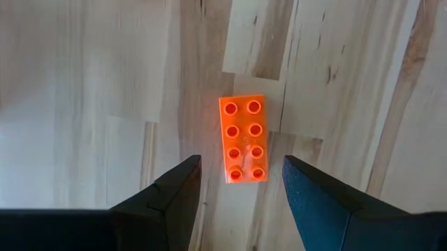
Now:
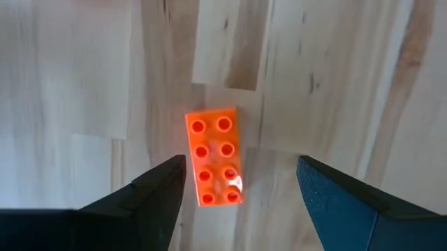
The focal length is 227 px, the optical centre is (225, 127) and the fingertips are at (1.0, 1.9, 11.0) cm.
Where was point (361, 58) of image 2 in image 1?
[373, 53]
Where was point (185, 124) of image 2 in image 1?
[218, 107]
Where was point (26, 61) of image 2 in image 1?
[72, 48]
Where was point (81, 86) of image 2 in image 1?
[120, 72]
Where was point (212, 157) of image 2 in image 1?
[241, 136]
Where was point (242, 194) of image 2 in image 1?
[266, 172]
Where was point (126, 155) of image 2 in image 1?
[158, 137]
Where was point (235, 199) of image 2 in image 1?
[260, 176]
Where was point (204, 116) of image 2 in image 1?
[236, 99]
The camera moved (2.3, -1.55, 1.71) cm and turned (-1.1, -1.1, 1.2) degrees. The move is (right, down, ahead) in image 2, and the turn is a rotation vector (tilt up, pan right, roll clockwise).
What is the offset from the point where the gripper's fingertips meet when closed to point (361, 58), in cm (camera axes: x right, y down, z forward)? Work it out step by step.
Same point in image 1: (373, 53)
Lens distortion: small
Corrected for the turn = (373, 53) rotated by (1.1, 1.1, -1.2) degrees = (379, 44)
Disparity in x = 379 - 361 = 18 px
Pixels from centre = 379 - 225 = 154 px
Depth = (focal length × move right - pixels from centre × move ahead) / disparity = (227 × 2.3 - 154 × 1.71) / 18 = (522.1 - 263.34) / 18 = 258.76 / 18 = 14.4 cm
Right of the camera ≈ 8.8 cm
Down from the camera ≈ -4.4 cm
From the fingertips = (right, down, depth) - fingertips = (8.8, -4.4, 14.4) - (1.0, 1.9, 11.0) = (7.8, -6.3, 3.4) cm
Between the fingers? no
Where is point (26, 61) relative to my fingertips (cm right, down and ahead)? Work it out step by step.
Same point in image 1: (72, 48)
Lens distortion: small
Corrected for the turn = (72, 48) rotated by (1.1, 1.1, -1.2) degrees = (76, 47)
Disparity in x = 76 - 26 = 50 px
Pixels from centre = 76 - 225 = -149 px
Depth = (focal length × move right - pixels from centre × move ahead) / disparity = (227 × 2.3 - (-149) × 1.71) / 50 = (522.1 - (-254.79)) / 50 = 776.89 / 50 = 15.5 cm
Right of the camera = (x - centre x) × depth / focal length = (26 - 225) × 15.5 / 227 = -13.6 cm
Down from the camera = (y - centre y) × depth / focal length = (61 - 127) × 15.5 / 227 = -4.5 cm
From the fingertips = (right, down, depth) - fingertips = (-13.6, -4.5, 15.5) - (1.0, 1.9, 11.0) = (-14.6, -6.4, 4.5) cm
Between the fingers? no
